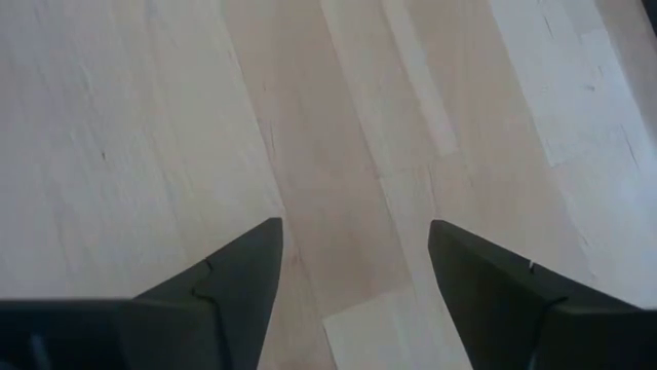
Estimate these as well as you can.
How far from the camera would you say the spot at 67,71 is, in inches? about 5.8in
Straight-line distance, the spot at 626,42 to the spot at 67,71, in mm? about 296mm
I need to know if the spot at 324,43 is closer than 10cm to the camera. no
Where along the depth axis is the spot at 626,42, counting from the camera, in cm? about 19.5cm
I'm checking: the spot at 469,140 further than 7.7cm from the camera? yes
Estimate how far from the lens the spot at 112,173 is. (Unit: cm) about 14.5cm
